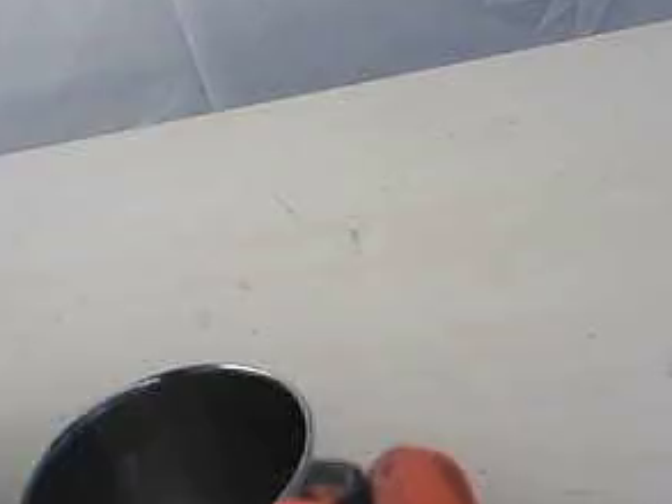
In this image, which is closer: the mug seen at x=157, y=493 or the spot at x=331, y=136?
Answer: the mug seen at x=157, y=493
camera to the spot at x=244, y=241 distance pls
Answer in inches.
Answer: 22.8 in
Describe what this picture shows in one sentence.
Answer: A round, dark-lined container with a shiny rim sits beside orange and black parts at the bottom edge, over a pale, lightly marked surface with a grey area behind it.
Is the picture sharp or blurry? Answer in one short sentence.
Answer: The picture is somewhat blurry.
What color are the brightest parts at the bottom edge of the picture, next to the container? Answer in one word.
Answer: Orange
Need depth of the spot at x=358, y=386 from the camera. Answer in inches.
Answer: 17.9 in
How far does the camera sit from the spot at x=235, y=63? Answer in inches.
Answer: 29.7 in
